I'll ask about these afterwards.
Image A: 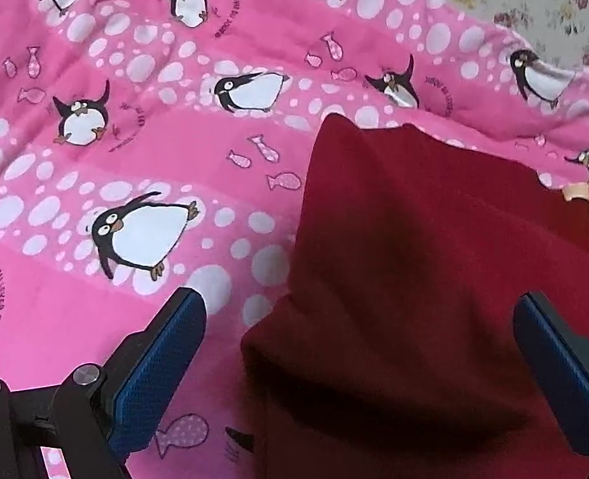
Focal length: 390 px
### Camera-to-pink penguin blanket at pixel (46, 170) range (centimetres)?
The pink penguin blanket at pixel (46, 170) sits about 19.5 cm away.

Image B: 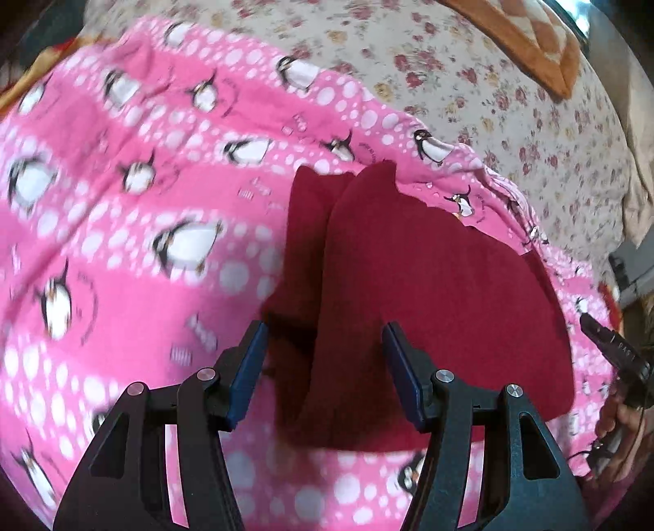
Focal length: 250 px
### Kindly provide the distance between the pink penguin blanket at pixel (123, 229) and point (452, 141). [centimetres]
I get 40.6 cm.

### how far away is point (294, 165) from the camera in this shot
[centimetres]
Point (294, 165) sits about 26.2 cm away.

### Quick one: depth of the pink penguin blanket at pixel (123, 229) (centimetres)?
Maybe 15.4 cm.

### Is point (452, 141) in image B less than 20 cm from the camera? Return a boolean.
False

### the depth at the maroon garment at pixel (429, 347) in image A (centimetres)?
Around 15.0 cm.

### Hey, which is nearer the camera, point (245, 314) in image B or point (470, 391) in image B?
Point (470, 391) in image B is closer to the camera.

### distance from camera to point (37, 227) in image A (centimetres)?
Its depth is about 17.3 cm.

